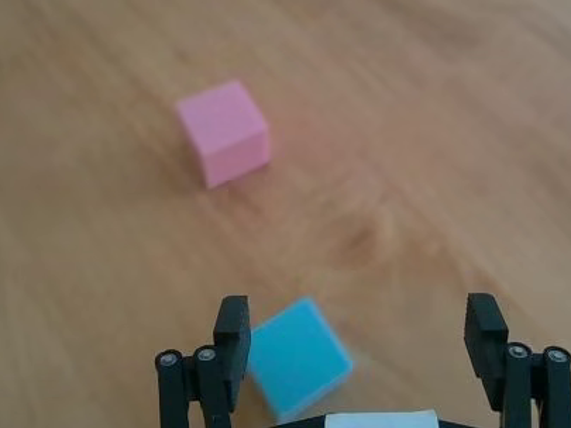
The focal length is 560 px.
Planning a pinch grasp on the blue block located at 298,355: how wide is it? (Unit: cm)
3.2cm
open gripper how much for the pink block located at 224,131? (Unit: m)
0.032m
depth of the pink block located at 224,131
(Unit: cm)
23.4cm
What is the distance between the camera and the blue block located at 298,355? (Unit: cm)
19.1cm
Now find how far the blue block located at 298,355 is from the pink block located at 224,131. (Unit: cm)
9.6cm
